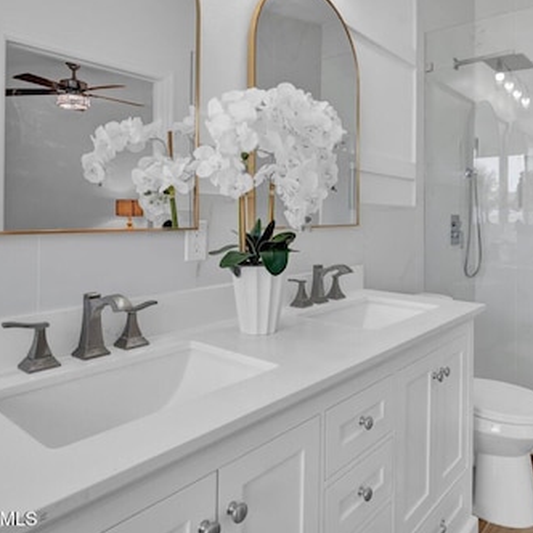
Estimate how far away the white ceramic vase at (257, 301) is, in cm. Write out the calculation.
Edge pixels: (257, 266), (257, 335)
Actual span ≈ 19.0 cm
Apparent span = 335 - 266 = 69 px
Focal length ≈ 500 px
Distance from the camera = focal length * actual span / apparent span = 500 * 19.0 / 69 = 137.7 cm
